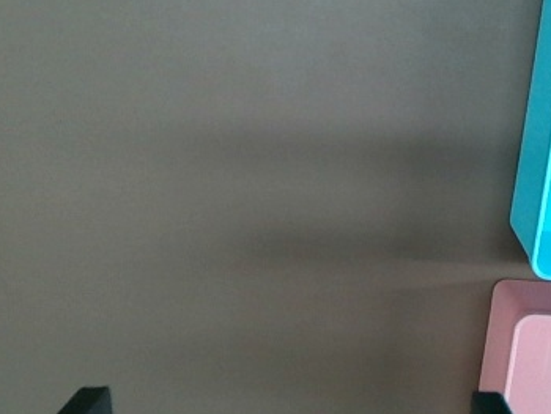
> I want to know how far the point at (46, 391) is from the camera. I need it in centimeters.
64.4
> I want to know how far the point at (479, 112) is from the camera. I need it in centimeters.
52.9
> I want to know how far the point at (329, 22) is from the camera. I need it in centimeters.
52.2
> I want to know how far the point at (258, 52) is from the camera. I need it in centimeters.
53.5
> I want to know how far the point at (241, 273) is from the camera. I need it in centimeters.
59.1
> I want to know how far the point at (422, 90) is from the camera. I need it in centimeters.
52.9
